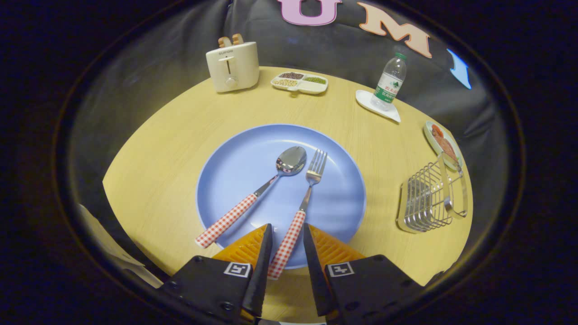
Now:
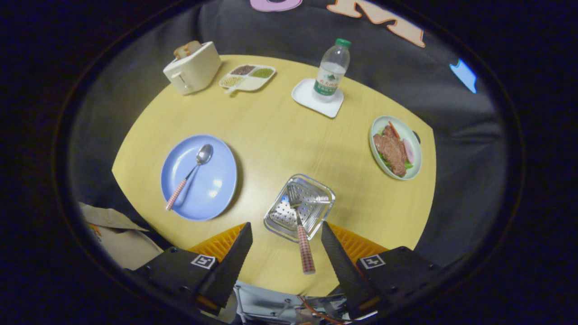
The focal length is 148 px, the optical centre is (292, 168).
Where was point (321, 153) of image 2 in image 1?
[407, 153]
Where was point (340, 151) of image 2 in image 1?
[417, 151]
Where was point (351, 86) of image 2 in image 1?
hidden
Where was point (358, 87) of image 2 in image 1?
[395, 100]
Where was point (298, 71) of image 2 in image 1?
[344, 84]
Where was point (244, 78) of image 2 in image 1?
[300, 82]
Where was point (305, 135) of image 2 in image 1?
[389, 137]
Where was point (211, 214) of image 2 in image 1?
hidden
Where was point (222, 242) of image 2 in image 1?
on the gripper
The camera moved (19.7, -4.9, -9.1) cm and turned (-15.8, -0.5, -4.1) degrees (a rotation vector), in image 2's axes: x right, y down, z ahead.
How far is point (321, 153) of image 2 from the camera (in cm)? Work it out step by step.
Match in image 1: (407, 153)
Lens distortion: too large to triangulate
Depth ≈ 32.5 cm
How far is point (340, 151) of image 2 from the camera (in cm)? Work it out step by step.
Match in image 1: (417, 151)
Lens distortion: too large to triangulate
Depth ≈ 32.9 cm
